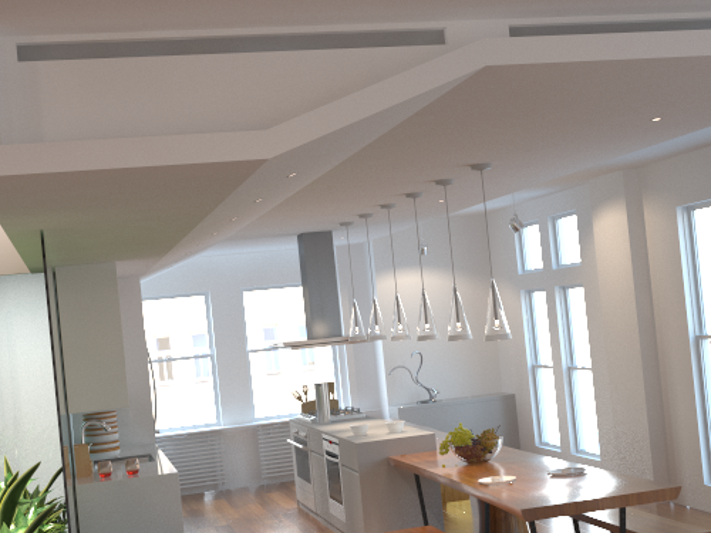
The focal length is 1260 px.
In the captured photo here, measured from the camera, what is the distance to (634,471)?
33.9ft

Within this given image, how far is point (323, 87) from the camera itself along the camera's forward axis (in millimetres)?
4110

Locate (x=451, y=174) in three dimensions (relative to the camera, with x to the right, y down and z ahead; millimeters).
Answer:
(567, -545, 7427)

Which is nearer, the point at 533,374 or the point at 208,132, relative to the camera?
the point at 208,132

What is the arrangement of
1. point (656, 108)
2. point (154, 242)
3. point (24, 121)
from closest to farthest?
1. point (24, 121)
2. point (656, 108)
3. point (154, 242)

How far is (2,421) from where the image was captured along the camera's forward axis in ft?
29.5

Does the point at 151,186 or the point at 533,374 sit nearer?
the point at 151,186

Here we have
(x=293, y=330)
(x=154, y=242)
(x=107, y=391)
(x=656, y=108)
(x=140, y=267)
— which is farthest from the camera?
(x=293, y=330)

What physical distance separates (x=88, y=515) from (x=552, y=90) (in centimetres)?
505

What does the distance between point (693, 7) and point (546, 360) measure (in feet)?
28.5

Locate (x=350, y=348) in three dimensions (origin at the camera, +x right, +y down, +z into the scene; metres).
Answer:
(-0.05, 0.92, 13.99)

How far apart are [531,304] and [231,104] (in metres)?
9.31

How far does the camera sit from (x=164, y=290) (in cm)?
1368

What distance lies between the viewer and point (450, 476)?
304 inches

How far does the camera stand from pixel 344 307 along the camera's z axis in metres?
14.0

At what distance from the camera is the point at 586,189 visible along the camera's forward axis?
11.1 meters

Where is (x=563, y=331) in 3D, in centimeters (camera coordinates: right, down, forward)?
(201, 63, 1208)

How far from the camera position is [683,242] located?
9.51 metres

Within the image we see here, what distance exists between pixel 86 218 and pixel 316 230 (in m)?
6.01

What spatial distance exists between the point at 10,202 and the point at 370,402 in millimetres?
9791

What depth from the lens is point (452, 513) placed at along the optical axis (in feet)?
34.7

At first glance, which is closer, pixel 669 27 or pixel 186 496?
pixel 669 27

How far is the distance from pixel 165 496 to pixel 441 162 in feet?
10.7
